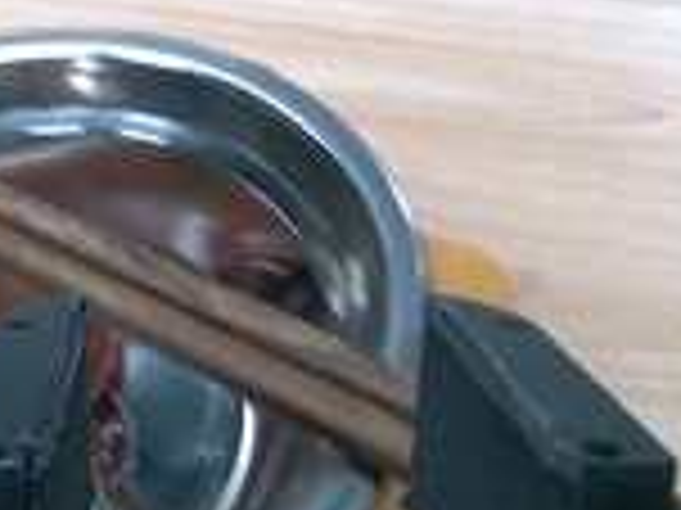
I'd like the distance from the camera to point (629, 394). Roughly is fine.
8 in from the camera.

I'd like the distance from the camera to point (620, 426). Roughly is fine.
3 in from the camera.

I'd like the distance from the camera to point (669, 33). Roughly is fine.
11 in from the camera.

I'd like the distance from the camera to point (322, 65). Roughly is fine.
11 in from the camera.

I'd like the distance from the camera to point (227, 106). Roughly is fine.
7 in from the camera.

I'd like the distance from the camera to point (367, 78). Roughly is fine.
11 in from the camera.

